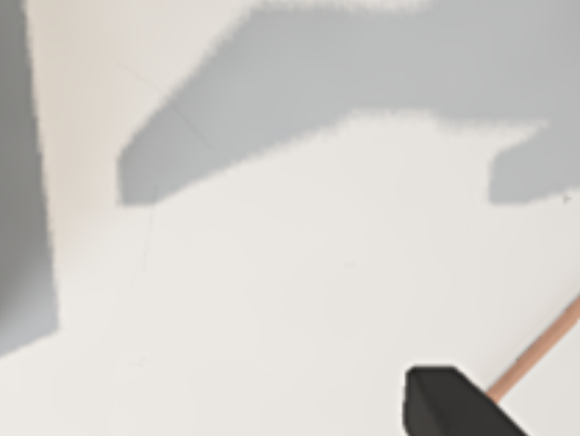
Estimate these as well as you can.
Q: What is the depth value of the surface at (337,420)?
A: 214 mm
Q: From this vantage point, how far off is the surface at (198,209)?
A: 193 mm
Q: Measure how far the surface at (442,295) and the surface at (337,420) are from each other.
A: 38 mm
Q: What's the distance from my viewpoint to the surface at (92,68)?
A: 181 mm
Q: Distance between the surface at (303,218) and the surface at (92,68) please
A: 54 mm
Q: Report the depth value at the surface at (101,187).
A: 189 mm
Q: How far off is the surface at (154,279) from whoever took this picture?
A: 197 mm
